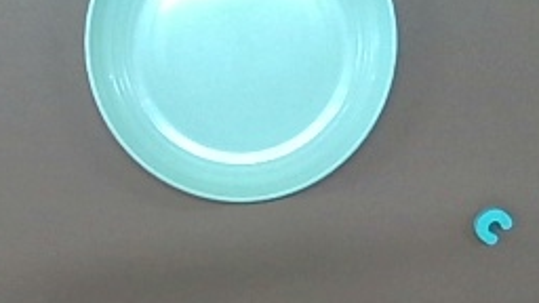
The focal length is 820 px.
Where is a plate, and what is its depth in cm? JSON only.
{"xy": [243, 13], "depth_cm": 52.7}
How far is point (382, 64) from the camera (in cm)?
52.0
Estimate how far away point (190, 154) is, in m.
0.546
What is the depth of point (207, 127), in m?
0.545
